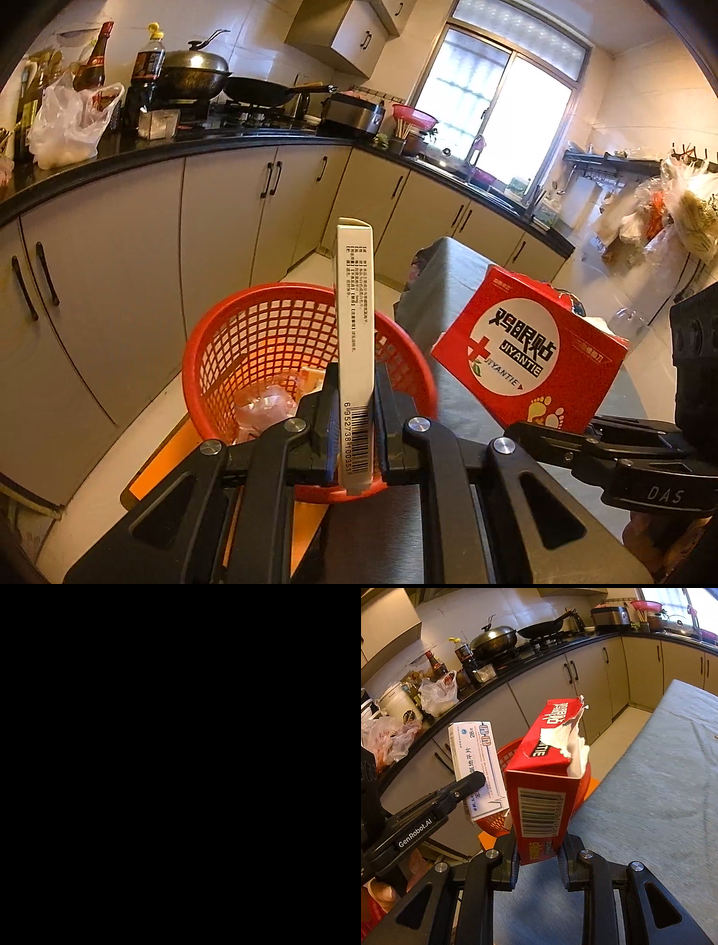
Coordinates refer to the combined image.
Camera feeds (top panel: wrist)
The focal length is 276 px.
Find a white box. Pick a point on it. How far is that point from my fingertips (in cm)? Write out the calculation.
Where the fingertips would meet: at (356, 371), depth ≈ 13.1 cm
White box: at (355, 360), depth ≈ 10.0 cm
Forward = object depth − fingertip depth = 10.0 − 13.1 = -3.1 cm
Right of the fingertips ≈ 0.0 cm
Down from the fingertips ≈ -1.2 cm
Straight-line distance = √(forward² + right² + down²) = √((-3.1)² + 0.0² + (-1.2)²) = 3.3 cm
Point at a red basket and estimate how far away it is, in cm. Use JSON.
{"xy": [252, 333], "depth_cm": 26.8}
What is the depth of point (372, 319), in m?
0.102
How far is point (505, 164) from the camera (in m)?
1.661
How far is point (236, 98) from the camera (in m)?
0.787
